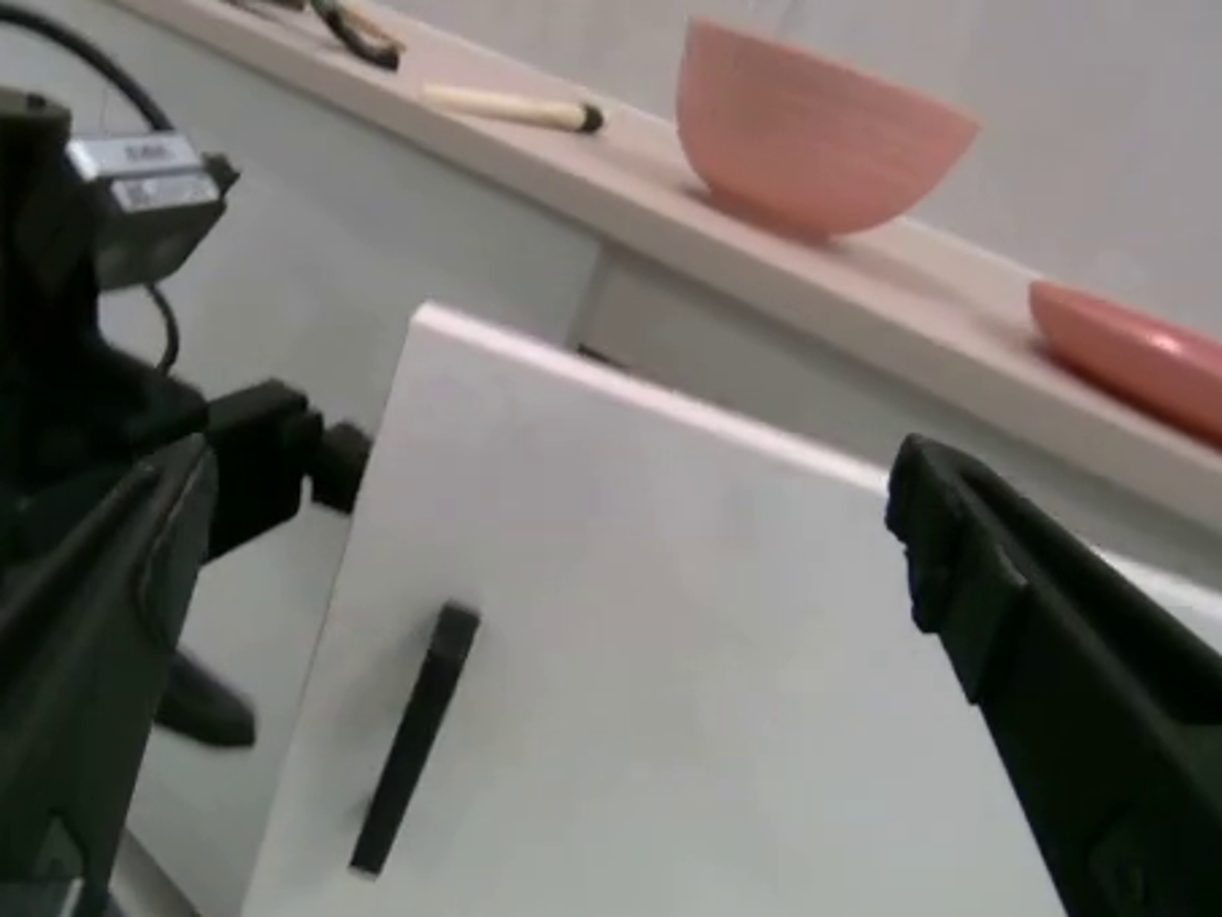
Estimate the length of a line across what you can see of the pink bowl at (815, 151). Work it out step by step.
Real size ≈ 12.3 cm
Edges: (676, 100), (927, 192)
Size in pixels = √((927 − 676)² + (192 − 100)²) = 267 px
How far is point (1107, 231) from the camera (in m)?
0.740
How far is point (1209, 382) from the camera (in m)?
0.284
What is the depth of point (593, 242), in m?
0.383
